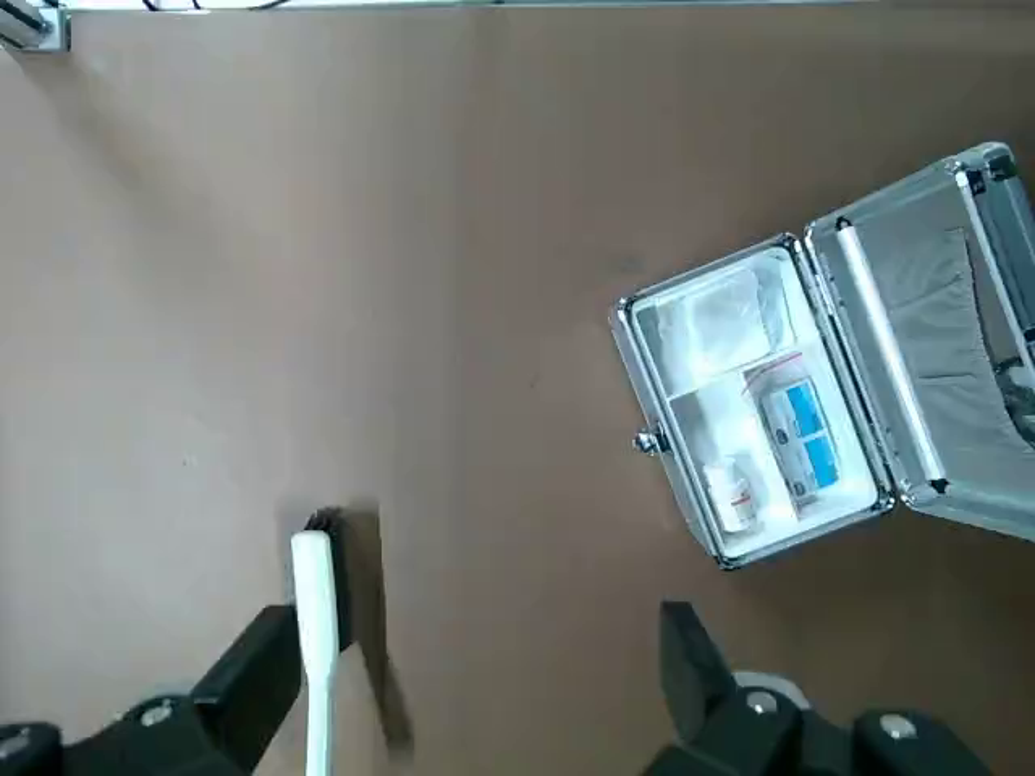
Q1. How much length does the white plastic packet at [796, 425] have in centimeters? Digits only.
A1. 11.8

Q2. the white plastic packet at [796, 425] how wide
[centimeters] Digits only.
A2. 5.2

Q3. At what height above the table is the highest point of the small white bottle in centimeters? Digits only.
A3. 10.5

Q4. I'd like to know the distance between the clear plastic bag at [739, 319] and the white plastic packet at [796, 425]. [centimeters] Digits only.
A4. 10.8

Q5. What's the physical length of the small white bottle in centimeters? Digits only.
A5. 6.4

